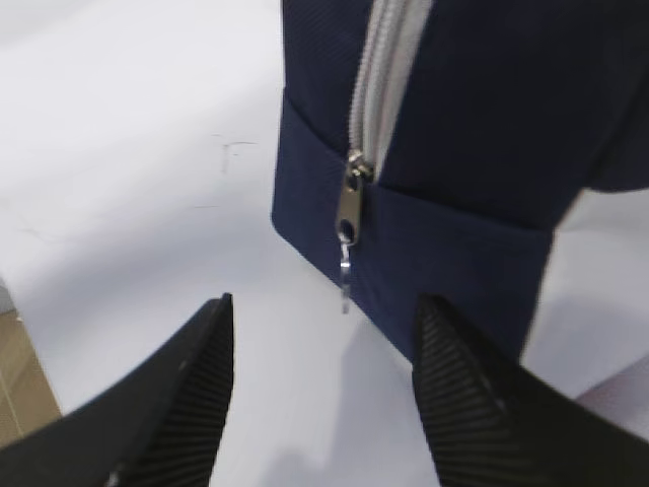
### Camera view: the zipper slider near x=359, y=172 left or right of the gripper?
From what I can see, right.

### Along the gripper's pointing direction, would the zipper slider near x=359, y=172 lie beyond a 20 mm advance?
Yes.

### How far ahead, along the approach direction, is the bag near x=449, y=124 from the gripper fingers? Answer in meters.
0.017 m from the fingertips.

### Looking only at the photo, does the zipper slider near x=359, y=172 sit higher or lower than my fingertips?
In the photo, the zipper slider near x=359, y=172 appears higher than the fingertips.

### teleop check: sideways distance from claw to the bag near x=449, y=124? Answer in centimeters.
Approximately 3.1 cm to the right.

